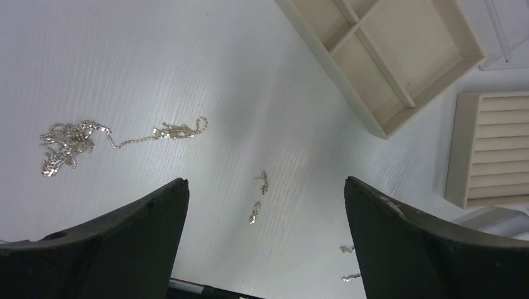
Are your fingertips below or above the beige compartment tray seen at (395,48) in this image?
below
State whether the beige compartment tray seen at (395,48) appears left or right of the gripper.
right
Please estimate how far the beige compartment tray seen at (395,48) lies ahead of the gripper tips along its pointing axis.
17.9 cm
